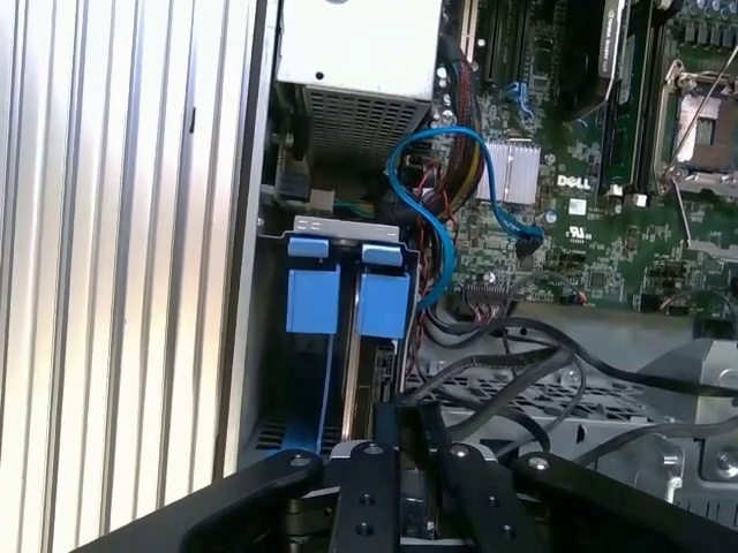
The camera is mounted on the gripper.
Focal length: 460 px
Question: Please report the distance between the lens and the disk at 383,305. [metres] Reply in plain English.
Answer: The distance between the lens and the disk at 383,305 is 0.192 metres.

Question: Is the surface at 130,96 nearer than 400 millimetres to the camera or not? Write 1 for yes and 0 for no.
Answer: 1

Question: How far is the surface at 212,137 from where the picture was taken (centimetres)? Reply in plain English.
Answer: The z-distance from the camera to the surface at 212,137 is 33.2 centimetres.

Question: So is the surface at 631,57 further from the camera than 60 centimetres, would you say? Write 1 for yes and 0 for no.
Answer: 0

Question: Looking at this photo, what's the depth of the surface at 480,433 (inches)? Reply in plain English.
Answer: Measured from the camera, the surface at 480,433 is 10.2 inches away.

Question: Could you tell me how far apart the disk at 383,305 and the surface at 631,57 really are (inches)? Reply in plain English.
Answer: As the crow flies, the disk at 383,305 to the surface at 631,57 is 10.9 inches.

